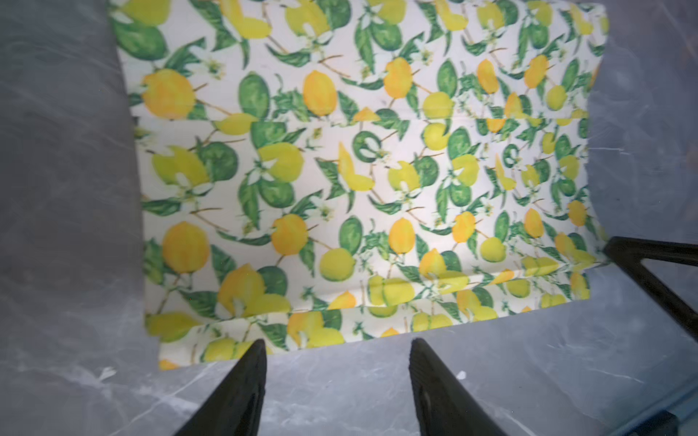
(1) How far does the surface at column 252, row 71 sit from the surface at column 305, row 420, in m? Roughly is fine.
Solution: 0.21 meters
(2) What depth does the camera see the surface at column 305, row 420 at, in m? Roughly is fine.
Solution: 0.17 meters
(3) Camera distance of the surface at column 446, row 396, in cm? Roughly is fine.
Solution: 7 centimeters
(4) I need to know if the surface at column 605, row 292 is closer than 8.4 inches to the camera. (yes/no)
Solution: No
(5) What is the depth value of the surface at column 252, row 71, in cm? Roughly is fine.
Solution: 14 centimeters
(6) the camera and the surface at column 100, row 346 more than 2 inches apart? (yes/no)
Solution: Yes
